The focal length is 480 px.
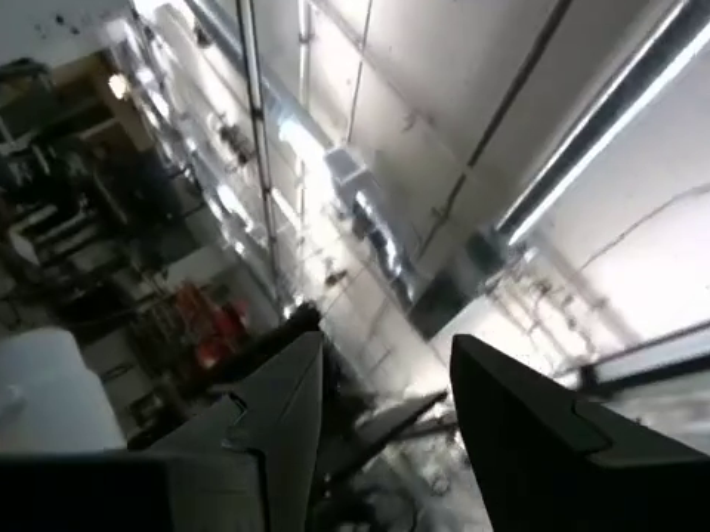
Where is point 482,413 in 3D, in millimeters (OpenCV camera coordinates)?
(23, 26, 86)

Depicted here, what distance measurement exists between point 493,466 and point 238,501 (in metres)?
0.050

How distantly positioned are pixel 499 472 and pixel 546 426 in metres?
0.019

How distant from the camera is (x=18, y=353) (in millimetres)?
435

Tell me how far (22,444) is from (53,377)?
0.060m

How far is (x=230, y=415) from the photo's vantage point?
0.067 meters

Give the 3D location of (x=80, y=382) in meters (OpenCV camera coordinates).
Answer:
(-0.260, 0.110, 0.444)

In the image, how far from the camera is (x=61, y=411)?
1.393ft

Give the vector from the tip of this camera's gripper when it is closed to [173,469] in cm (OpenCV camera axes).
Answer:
(-2.1, -0.6, -7.5)

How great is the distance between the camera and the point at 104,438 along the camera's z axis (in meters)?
0.433

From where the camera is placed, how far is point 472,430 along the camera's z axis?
90mm

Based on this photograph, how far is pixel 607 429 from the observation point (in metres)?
0.064

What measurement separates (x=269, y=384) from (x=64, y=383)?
448 mm

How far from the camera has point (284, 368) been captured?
85mm

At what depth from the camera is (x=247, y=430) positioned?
0.205 ft

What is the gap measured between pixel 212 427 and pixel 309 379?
2.3 centimetres

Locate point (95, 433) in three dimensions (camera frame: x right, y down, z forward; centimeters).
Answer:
(-23.9, 15.4, 43.0)

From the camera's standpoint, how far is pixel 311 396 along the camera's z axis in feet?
0.277
